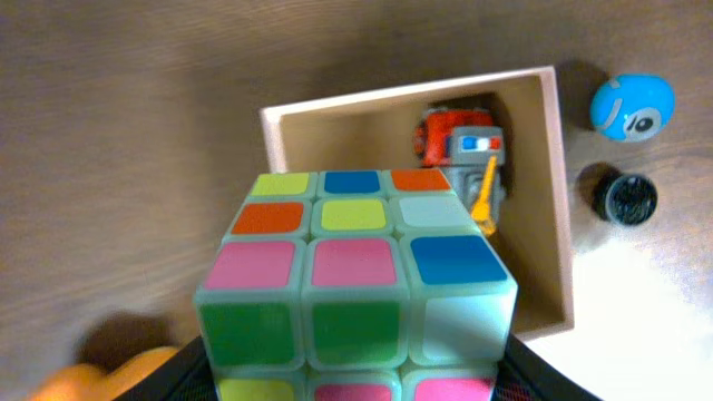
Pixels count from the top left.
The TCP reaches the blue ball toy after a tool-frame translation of 0.23 m right, 0.02 m up and 0.23 m forward.
